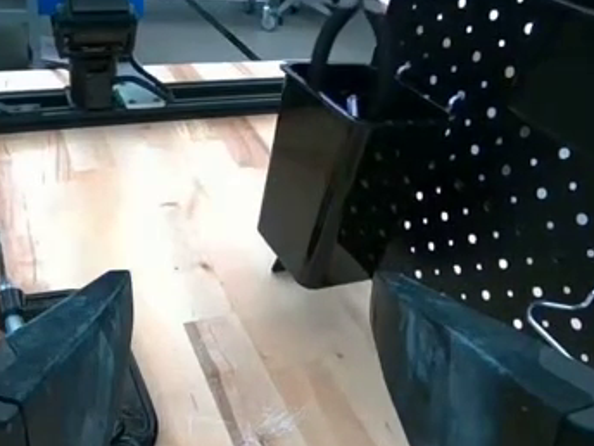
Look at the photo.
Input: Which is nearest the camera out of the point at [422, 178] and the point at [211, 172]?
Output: the point at [422, 178]
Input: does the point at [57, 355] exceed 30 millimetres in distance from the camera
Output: yes
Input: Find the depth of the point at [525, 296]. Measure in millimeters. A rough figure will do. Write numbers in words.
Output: three hundred fifty-three millimetres
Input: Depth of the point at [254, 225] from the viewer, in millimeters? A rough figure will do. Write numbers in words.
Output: five hundred thirty-six millimetres
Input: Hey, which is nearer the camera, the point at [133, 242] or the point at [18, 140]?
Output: the point at [133, 242]
